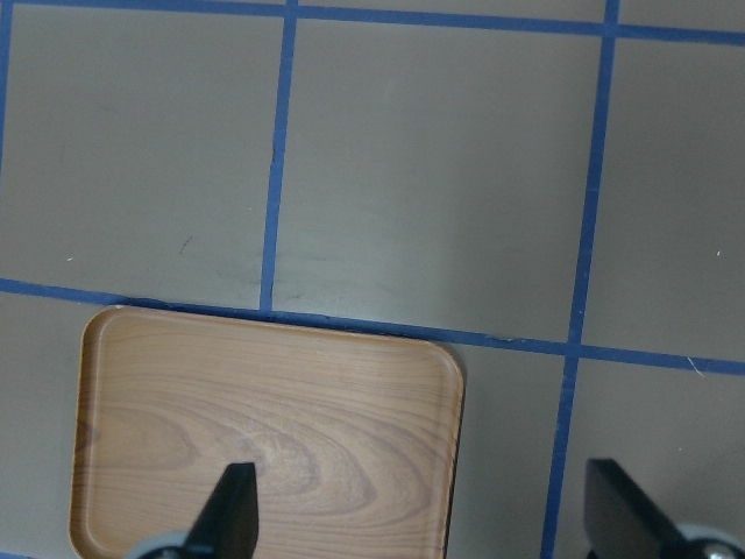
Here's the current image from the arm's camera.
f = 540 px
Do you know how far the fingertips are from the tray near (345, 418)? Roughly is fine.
28 centimeters.
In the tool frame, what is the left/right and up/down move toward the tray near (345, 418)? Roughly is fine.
Left: 4 centimeters, down: 8 centimeters.
